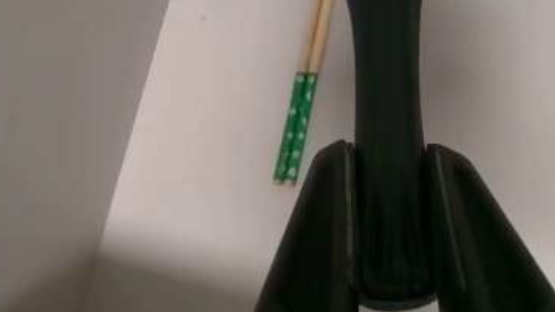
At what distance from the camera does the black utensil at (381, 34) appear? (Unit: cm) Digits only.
13.0
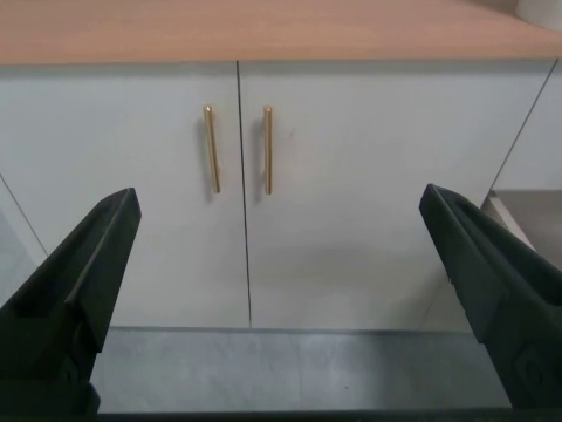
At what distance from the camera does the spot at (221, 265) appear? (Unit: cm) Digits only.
79.9
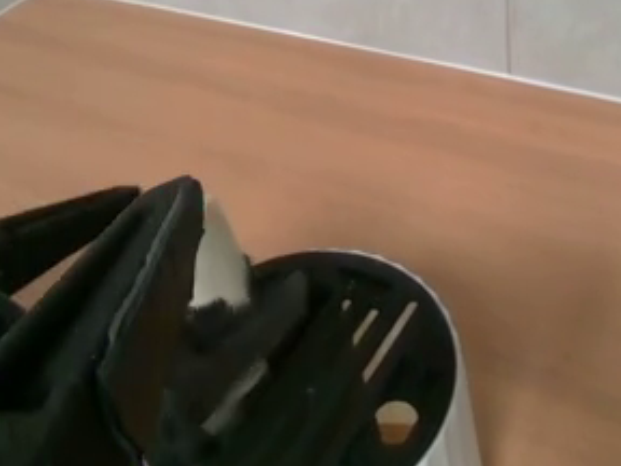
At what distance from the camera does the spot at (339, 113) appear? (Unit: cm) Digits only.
83.2
